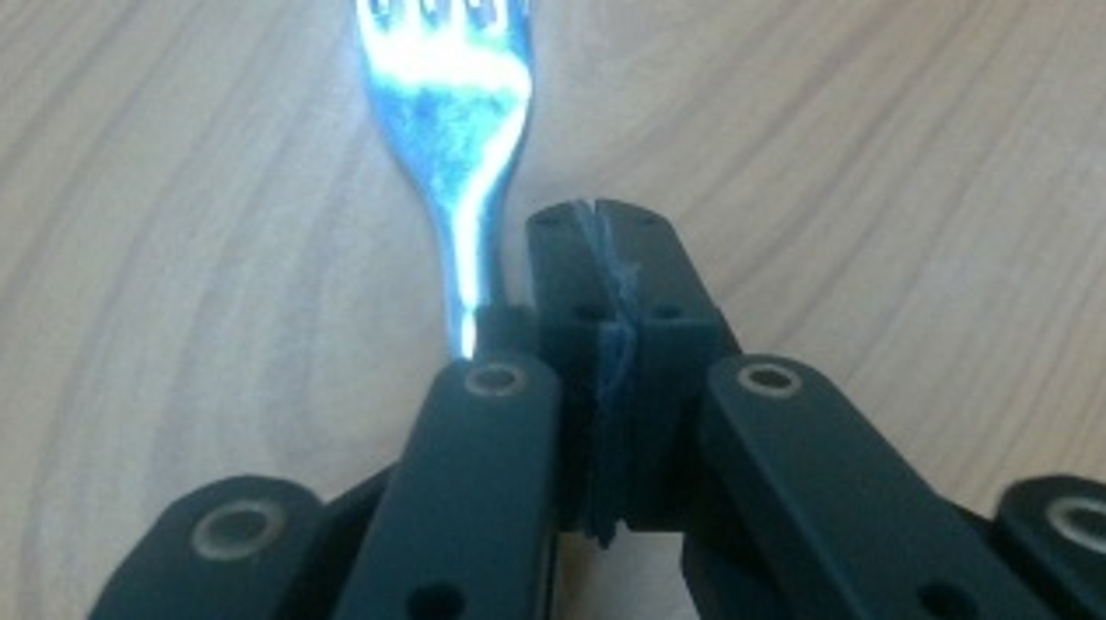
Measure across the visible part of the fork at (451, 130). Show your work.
Physical size ≈ 2.0 cm
Edge pixels: (386, 138), (526, 123)
Size in the image = √((526 − 386)² + (138 − 123)²) = 141 px
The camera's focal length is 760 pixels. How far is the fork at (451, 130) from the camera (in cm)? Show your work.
Depth = focal length × physical size / size in the image = 760 × 2.0 / 141 = 10.8 cm
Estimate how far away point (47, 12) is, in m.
0.10
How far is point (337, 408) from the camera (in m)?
0.10
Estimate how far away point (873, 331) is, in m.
0.11
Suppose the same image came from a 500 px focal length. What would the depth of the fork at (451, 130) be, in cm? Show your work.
Depth = focal length × physical size / size in the image = 500 × 2.0 / 141 = 7.1 cm
